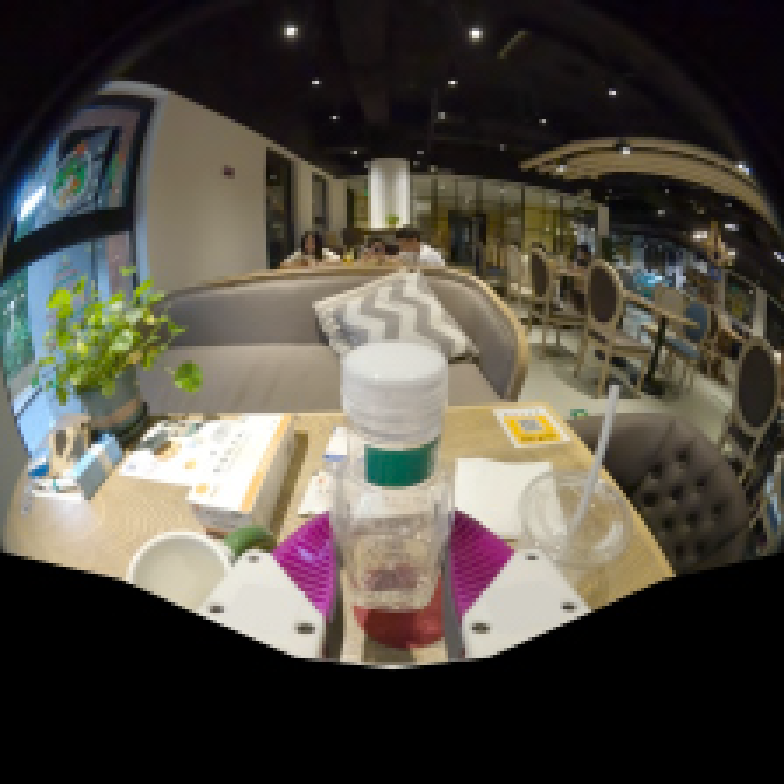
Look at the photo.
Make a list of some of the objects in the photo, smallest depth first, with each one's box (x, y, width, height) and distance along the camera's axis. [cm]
1. white bowl: [126, 532, 105, 77], 15.0 cm
2. clear plastic cup: [518, 472, 116, 134], 16.9 cm
3. white cardboard box: [186, 413, 108, 123], 29.3 cm
4. white napkin: [455, 458, 98, 81], 31.3 cm
5. yellow QR code card: [497, 406, 73, 42], 42.6 cm
6. gray zigzag pillow: [312, 270, 168, 90], 108.6 cm
7. gray sofa: [140, 266, 388, 147], 129.0 cm
8. wooden dining chair: [574, 259, 77, 137], 167.0 cm
9. wooden dining chair: [528, 248, 56, 109], 222.4 cm
10. wooden dining chair: [504, 245, 28, 56], 316.5 cm

